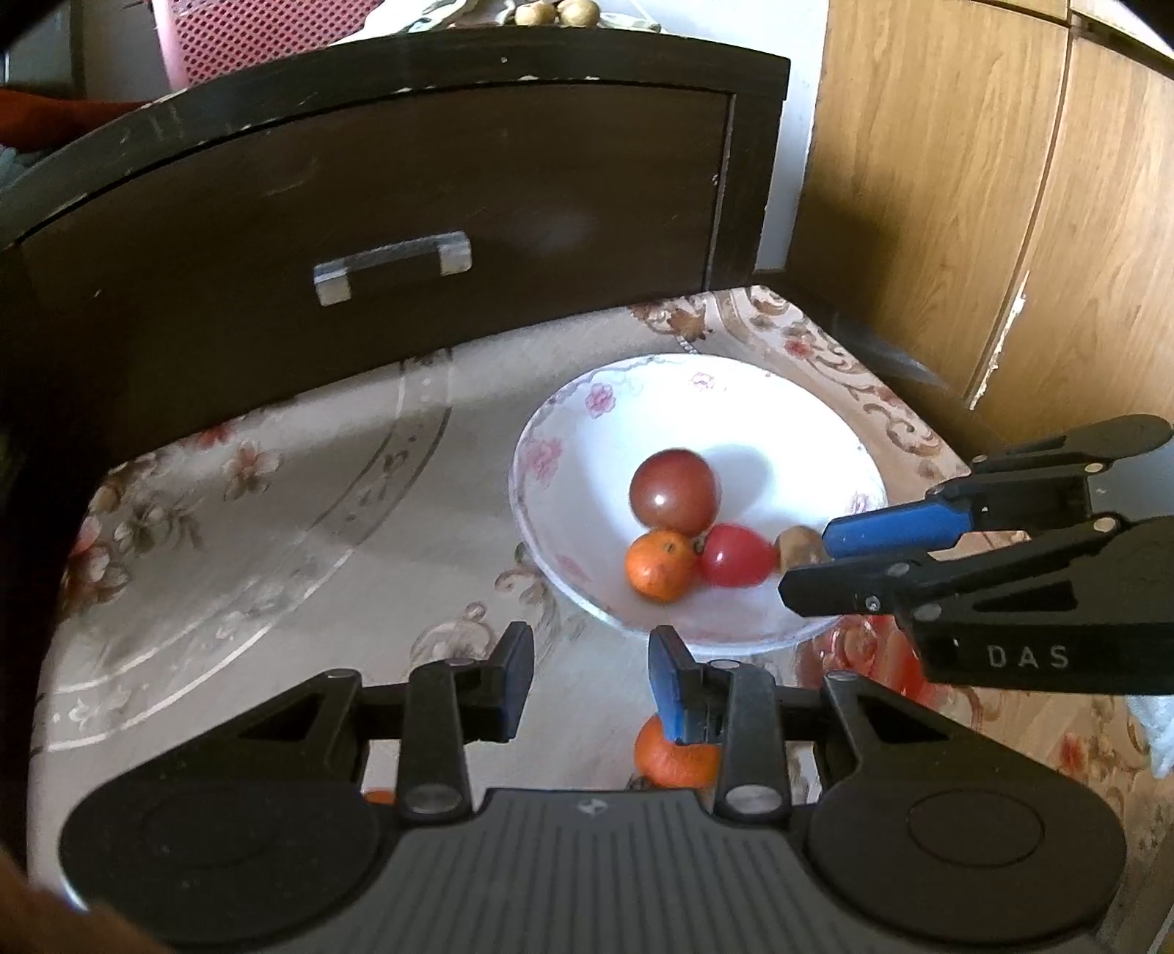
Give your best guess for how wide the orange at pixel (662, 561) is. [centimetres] roughly 3.1 centimeters
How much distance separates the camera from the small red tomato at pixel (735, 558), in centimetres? roughly 22.8 centimeters
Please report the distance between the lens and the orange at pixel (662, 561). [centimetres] roughly 22.4 centimeters
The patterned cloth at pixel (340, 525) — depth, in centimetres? roughly 26.8 centimeters
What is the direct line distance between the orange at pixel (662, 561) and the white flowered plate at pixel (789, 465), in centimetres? roughly 11.3 centimeters
